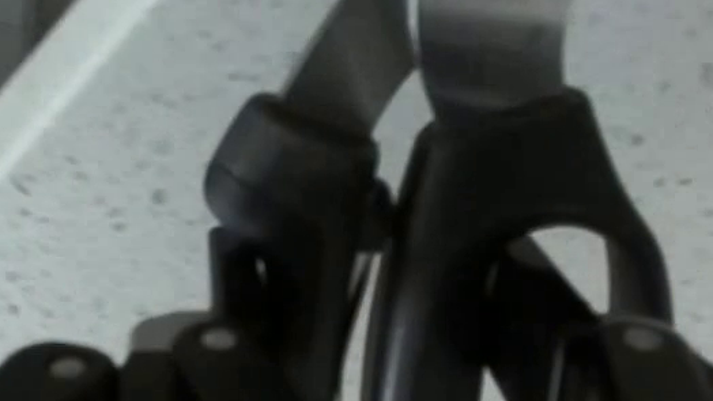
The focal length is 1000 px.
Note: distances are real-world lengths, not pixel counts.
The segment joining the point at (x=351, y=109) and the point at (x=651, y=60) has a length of three inches.
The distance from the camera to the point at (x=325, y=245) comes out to six inches.
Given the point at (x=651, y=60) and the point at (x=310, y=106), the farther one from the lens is the point at (x=651, y=60).
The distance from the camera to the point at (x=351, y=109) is six inches.
